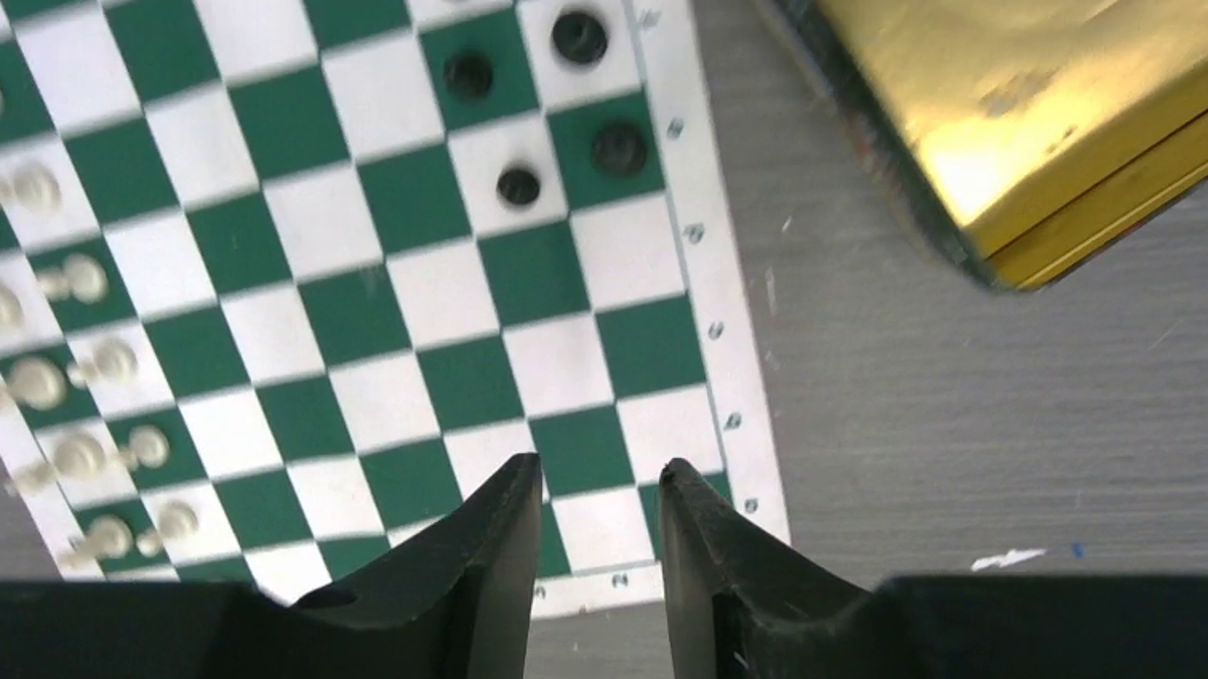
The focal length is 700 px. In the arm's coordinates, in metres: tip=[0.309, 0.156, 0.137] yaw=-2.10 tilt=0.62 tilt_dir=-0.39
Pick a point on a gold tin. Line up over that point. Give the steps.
Gold tin: at (1058, 106)
Where the gripper would land: (632, 350)
Offset right in the image ≈ 0.144 m
Offset up in the image ≈ 0.087 m
Image right, in the arm's axes = (cos(yaw), sin(yaw)) = (cos(-2.10), sin(-2.10)) = (-0.505, -0.863)
Image up, in the arm's axes = (-sin(yaw), cos(yaw)) = (0.863, -0.505)
Move = offset right × image right + offset up × image up = 0.144 × (-0.505, -0.863) + 0.087 × (0.863, -0.505) = (0.002, -0.168) m
New position = tip + move = (0.309, 0.156) + (0.002, -0.168) = (0.311, -0.012) m
Length of the move = √(0.002² + (-0.168)²) = 0.168 m
Already lined up (within 0.02 m)? 0.168 ≥ 0.02, so no
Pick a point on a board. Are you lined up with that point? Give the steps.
Board: at (384, 327)
Where the gripper would land: (632, 350)
Offset right in the image ≈ -0.100 m
Offset up in the image ≈ 0.008 m
Image right, in the arm's axes = (cos(yaw), sin(yaw)) = (cos(-2.10), sin(-2.10)) = (-0.505, -0.863)
Image up, in the arm's axes = (-sin(yaw), cos(yaw)) = (0.863, -0.505)
Move = offset right × image right + offset up × image up = -0.100 × (-0.505, -0.863) + 0.008 × (0.863, -0.505) = (0.057, 0.082) m
New position = tip + move = (0.309, 0.156) + (0.057, 0.082) = (0.366, 0.238) m
Length of the move = √(0.057² + 0.082²) = 0.100 m
Lined up (within 0.02 m)? 0.100 ≥ 0.02, so no
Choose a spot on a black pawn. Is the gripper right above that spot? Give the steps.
Black pawn: at (576, 31)
Where the gripper would land: (632, 350)
Offset right in the image ≈ -0.020 m
Offset up in the image ≈ 0.113 m
Image right, in the arm's axes = (cos(yaw), sin(yaw)) = (cos(-2.10), sin(-2.10)) = (-0.505, -0.863)
Image up, in the arm's axes = (-sin(yaw), cos(yaw)) = (0.863, -0.505)
Move = offset right × image right + offset up × image up = -0.020 × (-0.505, -0.863) + 0.113 × (0.863, -0.505) = (0.108, -0.040) m
New position = tip + move = (0.309, 0.156) + (0.108, -0.040) = (0.417, 0.116) m
Length of the move = √(0.108² + (-0.040)²) = 0.115 m
Lined up (within 0.02 m)? 0.115 ≥ 0.02, so no
